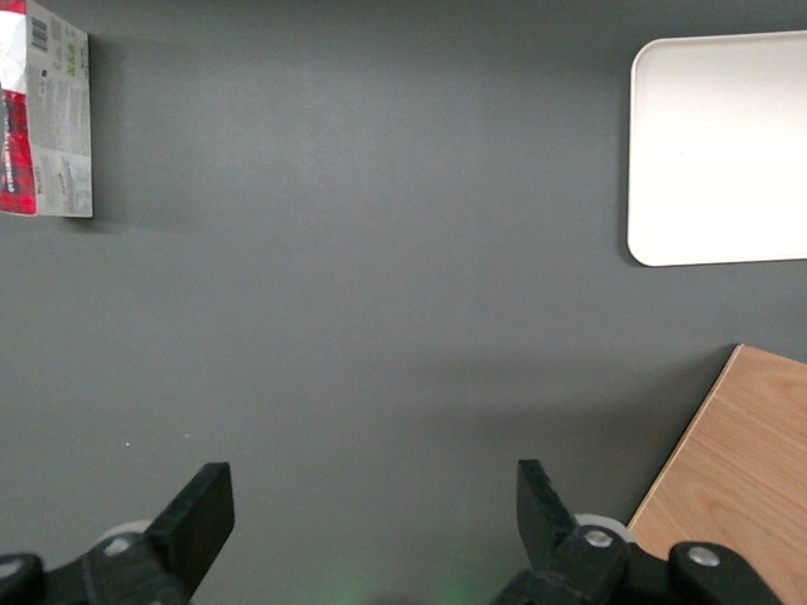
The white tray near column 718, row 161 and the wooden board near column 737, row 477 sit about 37.4 cm from each other.
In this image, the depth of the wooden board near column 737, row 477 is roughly 55.1 cm.
